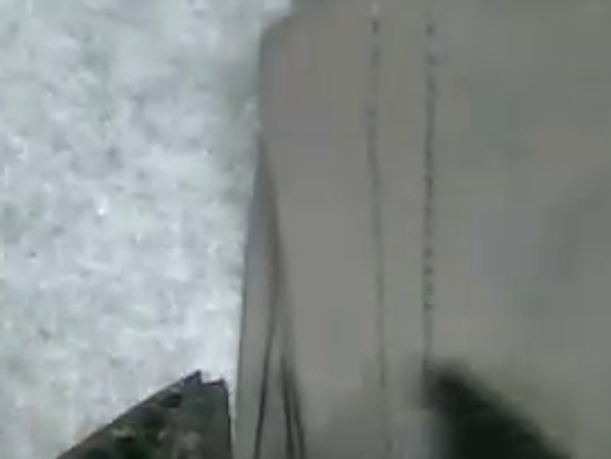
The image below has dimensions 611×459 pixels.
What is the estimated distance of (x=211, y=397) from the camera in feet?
0.423

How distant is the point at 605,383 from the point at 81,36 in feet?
0.251

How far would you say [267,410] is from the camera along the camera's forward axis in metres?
0.136

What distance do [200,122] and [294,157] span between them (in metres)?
0.014

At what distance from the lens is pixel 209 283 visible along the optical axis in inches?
5.40

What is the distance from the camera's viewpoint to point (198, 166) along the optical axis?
13.0 cm

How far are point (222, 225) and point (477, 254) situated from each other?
0.034 m

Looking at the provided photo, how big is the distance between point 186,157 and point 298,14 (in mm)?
24

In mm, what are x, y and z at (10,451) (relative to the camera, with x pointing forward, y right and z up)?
(149, -44, -33)

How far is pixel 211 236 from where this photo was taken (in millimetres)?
134

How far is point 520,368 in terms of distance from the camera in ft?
0.410

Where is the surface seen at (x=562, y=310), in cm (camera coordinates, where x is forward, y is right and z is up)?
(12.2, 3.1, -1.0)

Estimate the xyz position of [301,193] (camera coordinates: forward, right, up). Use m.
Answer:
(0.121, -0.001, 0.004)

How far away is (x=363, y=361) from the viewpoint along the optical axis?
12.6 centimetres

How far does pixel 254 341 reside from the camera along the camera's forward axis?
0.446ft

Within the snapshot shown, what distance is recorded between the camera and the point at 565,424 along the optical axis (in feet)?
0.417

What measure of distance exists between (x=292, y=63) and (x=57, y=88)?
0.098ft
